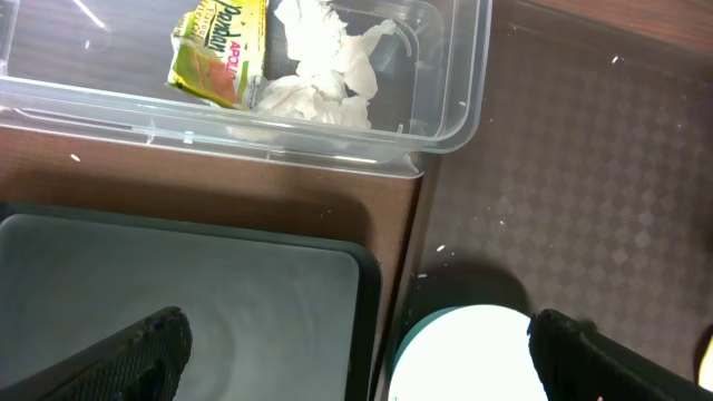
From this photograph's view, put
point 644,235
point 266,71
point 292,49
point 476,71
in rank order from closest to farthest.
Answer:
point 476,71
point 292,49
point 266,71
point 644,235

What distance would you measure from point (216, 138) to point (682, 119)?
38.3 centimetres

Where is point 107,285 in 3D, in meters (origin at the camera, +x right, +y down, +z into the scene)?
(-0.175, 0.058, 0.248)

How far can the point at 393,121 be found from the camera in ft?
0.915

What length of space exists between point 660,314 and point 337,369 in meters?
0.264

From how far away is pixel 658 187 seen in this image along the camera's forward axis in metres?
0.300

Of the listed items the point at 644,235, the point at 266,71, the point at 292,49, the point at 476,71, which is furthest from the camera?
the point at 644,235

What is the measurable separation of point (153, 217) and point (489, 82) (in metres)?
0.276

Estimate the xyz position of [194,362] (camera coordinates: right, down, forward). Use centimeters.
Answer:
(-11.5, 11.3, 25.1)

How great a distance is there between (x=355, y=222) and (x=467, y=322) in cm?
10.3

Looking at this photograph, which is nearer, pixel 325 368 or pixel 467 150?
pixel 325 368

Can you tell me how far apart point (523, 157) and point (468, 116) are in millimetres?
136

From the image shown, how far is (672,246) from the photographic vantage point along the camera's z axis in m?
0.297

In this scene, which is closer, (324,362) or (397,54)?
(324,362)

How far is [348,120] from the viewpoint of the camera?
224 millimetres

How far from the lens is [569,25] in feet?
0.991

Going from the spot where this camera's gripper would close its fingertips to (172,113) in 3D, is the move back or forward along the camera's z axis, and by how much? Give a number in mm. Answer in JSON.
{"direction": "forward", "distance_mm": 69}

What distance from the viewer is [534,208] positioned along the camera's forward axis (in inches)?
11.28

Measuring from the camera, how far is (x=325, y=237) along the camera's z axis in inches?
10.57

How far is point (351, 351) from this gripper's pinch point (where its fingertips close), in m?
0.184

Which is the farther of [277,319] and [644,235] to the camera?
[644,235]

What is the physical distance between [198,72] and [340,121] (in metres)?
0.088

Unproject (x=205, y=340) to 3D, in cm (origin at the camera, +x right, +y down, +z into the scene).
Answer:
(-10.8, 9.7, 25.3)

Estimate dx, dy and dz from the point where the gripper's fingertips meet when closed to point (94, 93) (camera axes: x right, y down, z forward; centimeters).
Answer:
(-11.6, -8.2, 6.2)

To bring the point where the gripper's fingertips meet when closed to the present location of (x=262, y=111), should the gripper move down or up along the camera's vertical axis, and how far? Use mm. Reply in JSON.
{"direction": "up", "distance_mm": 93}

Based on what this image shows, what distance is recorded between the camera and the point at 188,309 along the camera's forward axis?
0.253m

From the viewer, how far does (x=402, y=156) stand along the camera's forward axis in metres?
0.277
